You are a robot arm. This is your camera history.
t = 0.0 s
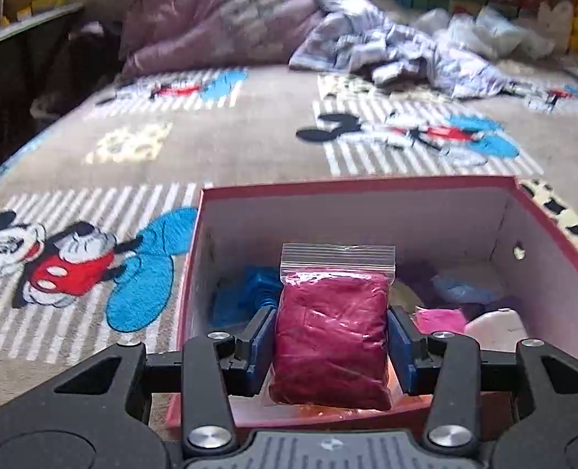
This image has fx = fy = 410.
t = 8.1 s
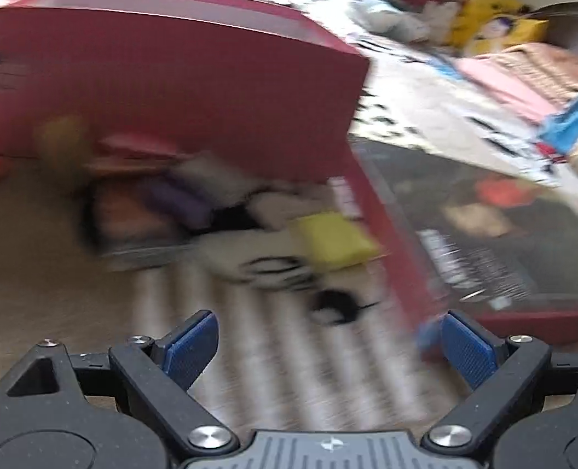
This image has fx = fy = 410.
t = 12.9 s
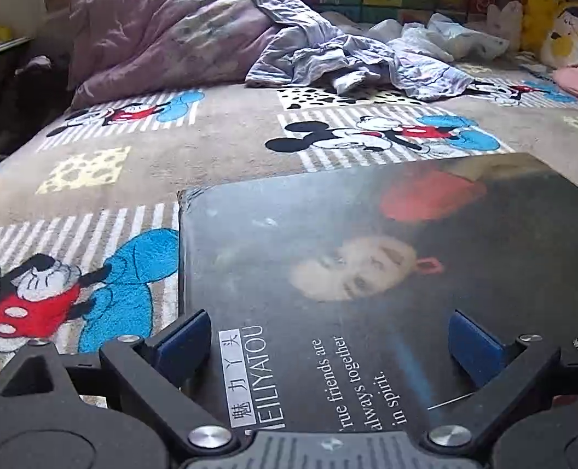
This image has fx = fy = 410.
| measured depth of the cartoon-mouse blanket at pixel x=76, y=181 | 0.54 m. |
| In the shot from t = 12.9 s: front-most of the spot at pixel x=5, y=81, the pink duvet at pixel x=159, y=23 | The pink duvet at pixel x=159, y=23. |
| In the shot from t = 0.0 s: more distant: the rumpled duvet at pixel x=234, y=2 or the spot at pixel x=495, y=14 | The spot at pixel x=495, y=14. |
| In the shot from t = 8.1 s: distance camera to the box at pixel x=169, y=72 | 0.23 m. |
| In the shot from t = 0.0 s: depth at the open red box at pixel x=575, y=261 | 0.25 m. |
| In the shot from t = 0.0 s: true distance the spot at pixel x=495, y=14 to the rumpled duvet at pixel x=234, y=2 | 0.94 m. |
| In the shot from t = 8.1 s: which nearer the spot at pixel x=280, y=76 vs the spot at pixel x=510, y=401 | The spot at pixel x=510, y=401. |
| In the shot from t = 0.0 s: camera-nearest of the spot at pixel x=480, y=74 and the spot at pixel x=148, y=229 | The spot at pixel x=148, y=229. |
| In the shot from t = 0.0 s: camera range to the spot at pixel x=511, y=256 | 0.34 m. |
